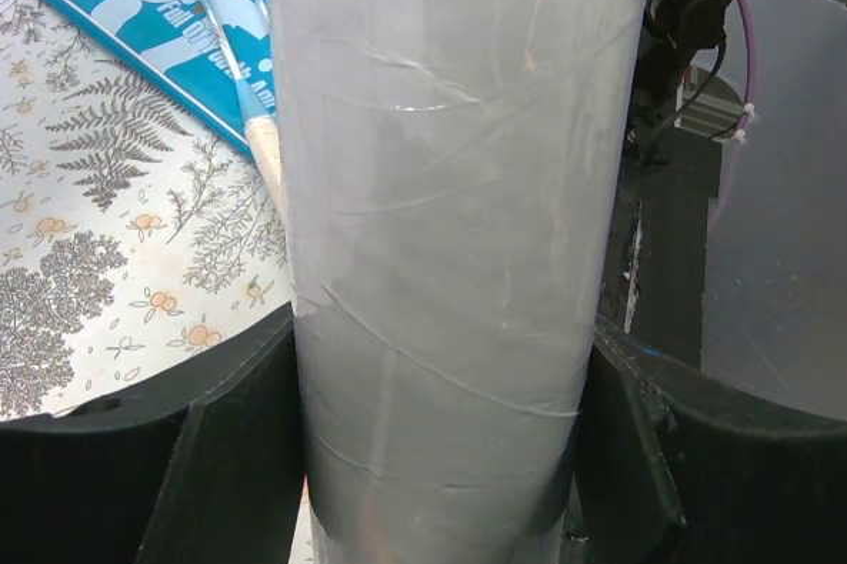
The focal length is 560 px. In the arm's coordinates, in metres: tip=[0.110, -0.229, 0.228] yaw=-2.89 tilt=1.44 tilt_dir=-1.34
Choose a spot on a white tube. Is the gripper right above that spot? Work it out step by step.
White tube: pixel (454, 27)
Going straight down, the gripper lands at: (440, 304)
Offset right in the picture ≈ -0.011 m (measured parallel to the ground, though from here the point appears right of the landing spot)
Offset up in the picture ≈ -0.004 m
Picture right, in the arm's axes = (cos(yaw), sin(yaw)) = (cos(-2.89), sin(-2.89)) = (-0.969, -0.249)
Picture up, in the arm's axes = (-sin(yaw), cos(yaw)) = (0.249, -0.969)
Move = offset right × picture right + offset up × picture up = -0.011 × (-0.969, -0.249) + (-0.004) × (0.249, -0.969) = (0.010, 0.007) m
Goal = tip + move = (0.110, -0.229) + (0.010, 0.007) = (0.120, -0.222) m
Length of the move = √(0.010² + 0.007²) = 0.012 m
Lined up (within 0.02 m)? 0.012 < 0.02, so yes
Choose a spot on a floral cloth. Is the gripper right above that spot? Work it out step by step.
Floral cloth: pixel (144, 253)
Going straight down, the gripper lands at: (440, 304)
Offset right in the picture ≈ -0.169 m
Offset up in the picture ≈ 0.120 m
Picture right, in the arm's axes = (cos(yaw), sin(yaw)) = (cos(-2.89), sin(-2.89)) = (-0.969, -0.249)
Picture up, in the arm's axes = (-sin(yaw), cos(yaw)) = (0.249, -0.969)
Move = offset right × picture right + offset up × picture up = -0.169 × (-0.969, -0.249) + 0.120 × (0.249, -0.969) = (0.194, -0.074) m
Goal = tip + move = (0.110, -0.229) + (0.194, -0.074) = (0.304, -0.303) m
Length of the move = √(0.194² + (-0.074)²) = 0.208 m
Lined up (within 0.02 m)? 0.208 ≥ 0.02, so no
